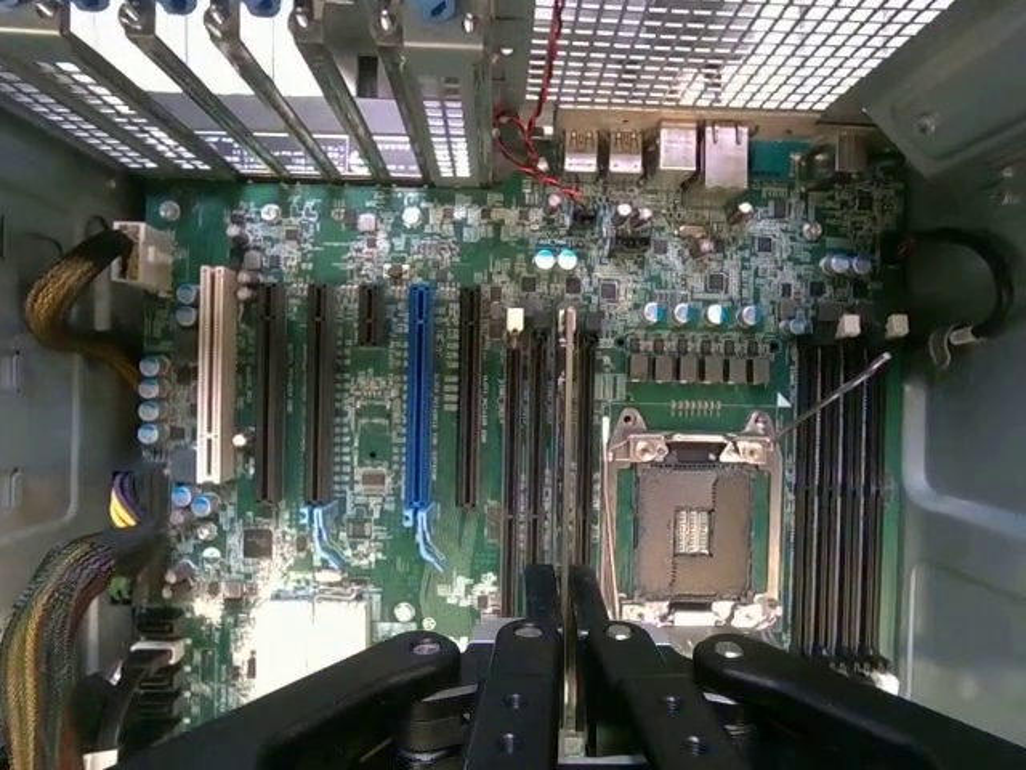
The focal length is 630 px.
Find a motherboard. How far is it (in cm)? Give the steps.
Pixel: (414, 393)
Edges: (146, 456), (899, 402)
Span in the image = √((899 − 146)² + (456 − 402)²) = 755 px
Physical span ≈ 31.8 cm
Distance = focal length × physical span ÷ span in the image = 630 × 31.8 ÷ 755 = 26.5 cm
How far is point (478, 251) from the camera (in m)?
0.26
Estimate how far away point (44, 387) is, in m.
0.21
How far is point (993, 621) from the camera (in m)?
0.22
